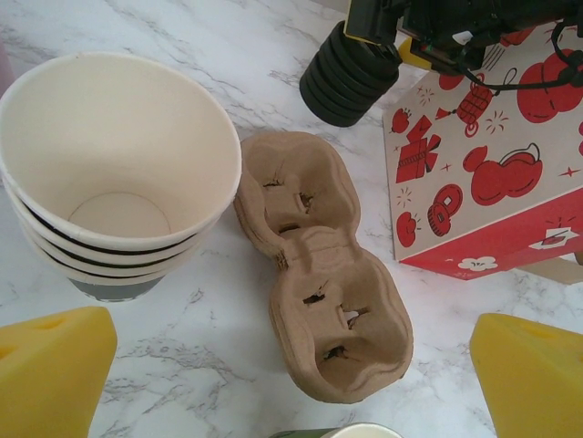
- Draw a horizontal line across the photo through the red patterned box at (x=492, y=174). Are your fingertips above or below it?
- Below.
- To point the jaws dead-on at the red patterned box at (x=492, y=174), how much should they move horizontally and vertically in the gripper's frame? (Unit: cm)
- 16.6 cm to the right, 4.3 cm down.
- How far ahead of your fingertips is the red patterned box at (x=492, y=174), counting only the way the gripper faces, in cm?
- 21.2 cm.
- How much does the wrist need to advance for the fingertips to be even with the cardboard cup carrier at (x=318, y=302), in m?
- 0.157 m.
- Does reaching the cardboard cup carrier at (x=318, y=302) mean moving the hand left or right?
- Right.
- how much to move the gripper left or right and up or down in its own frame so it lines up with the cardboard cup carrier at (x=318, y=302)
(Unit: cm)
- 2.0 cm to the right, 13.6 cm down.
